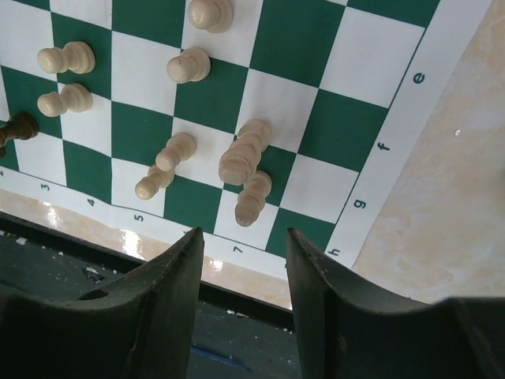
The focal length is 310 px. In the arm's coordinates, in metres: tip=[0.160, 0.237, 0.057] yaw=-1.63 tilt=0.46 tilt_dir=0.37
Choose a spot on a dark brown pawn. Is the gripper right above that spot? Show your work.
Dark brown pawn: at (21, 126)
Spot straight below the gripper: (246, 228)
Error right in the picture ~ -0.148 m
Error up in the picture ~ 0.034 m
Picture right, in the arm's axes = (cos(yaw), sin(yaw)) = (cos(-1.63), sin(-1.63)) = (-0.059, -0.998)
Picture up, in the arm's axes = (-sin(yaw), cos(yaw)) = (0.998, -0.059)
Move = error right * picture right + error up * picture up = -0.148 * (-0.059, -0.998) + 0.034 * (0.998, -0.059) = (0.043, 0.146) m
New position = tip + move = (0.160, 0.237) + (0.043, 0.146) = (0.203, 0.383) m
Length of the move = sqrt(0.043**2 + 0.146**2) = 0.152 m
Lined up (within 0.02 m)? 0.152 >= 0.02, so no
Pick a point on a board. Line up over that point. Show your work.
Board: at (344, 76)
Spot straight below the gripper: (246, 228)
Error right in the picture ~ 0.040 m
Error up in the picture ~ 0.068 m
Picture right, in the arm's axes = (cos(yaw), sin(yaw)) = (cos(-1.63), sin(-1.63)) = (-0.059, -0.998)
Picture up, in the arm's axes = (-sin(yaw), cos(yaw)) = (0.998, -0.059)
Move = error right * picture right + error up * picture up = 0.040 * (-0.059, -0.998) + 0.068 * (0.998, -0.059) = (0.066, -0.044) m
New position = tip + move = (0.160, 0.237) + (0.066, -0.044) = (0.226, 0.193) m
Length of the move = sqrt(0.066**2 + (-0.044)**2) = 0.079 m
Lined up already (within 0.02 m)? 0.079 >= 0.02, so no
